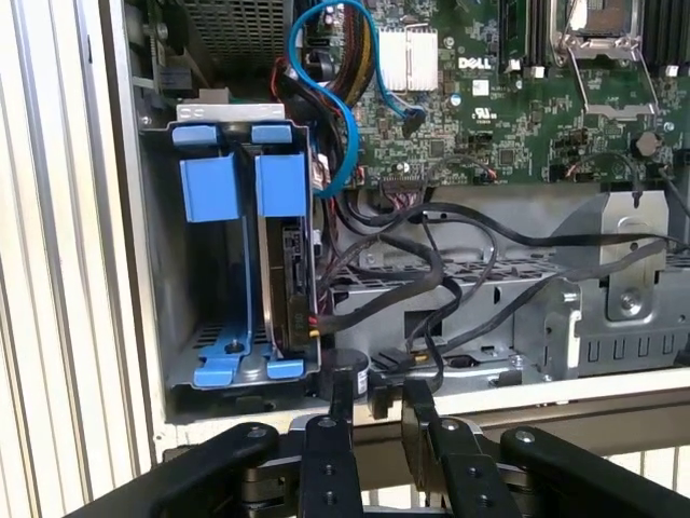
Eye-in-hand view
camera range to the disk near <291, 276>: 19.3 centimetres
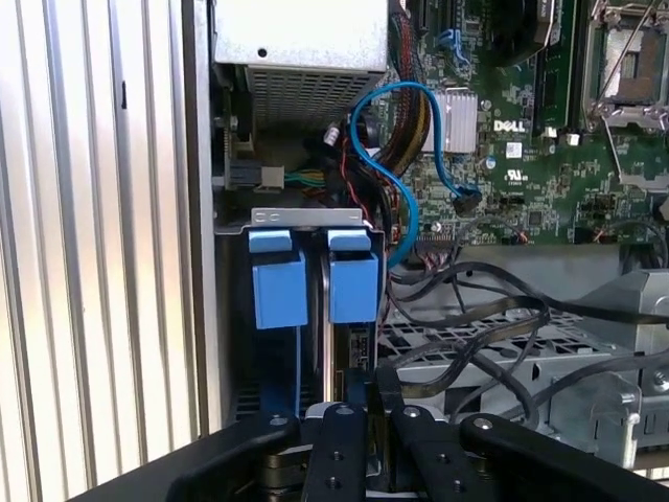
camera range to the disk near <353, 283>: 17.0 centimetres
